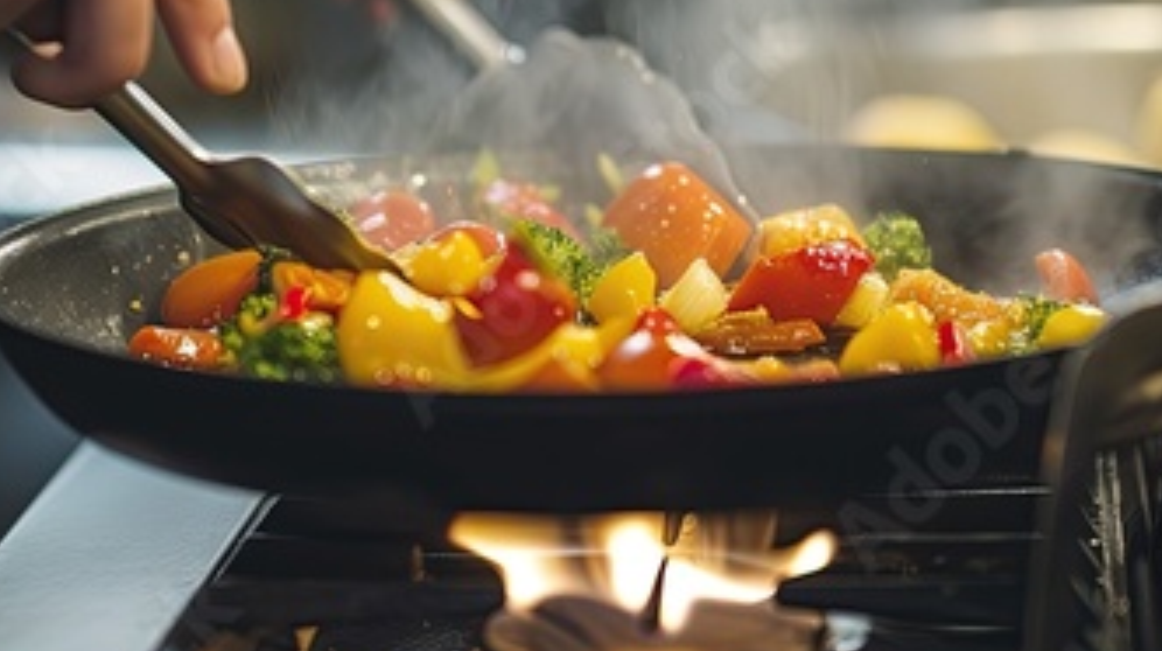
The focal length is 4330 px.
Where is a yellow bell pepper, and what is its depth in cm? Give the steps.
Location: (397, 337)
Endpoints: (348, 302), (463, 376)
Span in pixels = √((463 - 348)² + (376 - 302)²) = 137 px
Real span ≈ 3.1 cm
Depth = focal length × real span / span in pixels = 4330 × 3.1 / 137 = 98.0 cm
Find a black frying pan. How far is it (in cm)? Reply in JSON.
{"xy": [687, 439], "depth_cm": 89.5}
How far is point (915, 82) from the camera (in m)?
1.536
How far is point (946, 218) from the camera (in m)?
1.156
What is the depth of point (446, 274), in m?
1.044
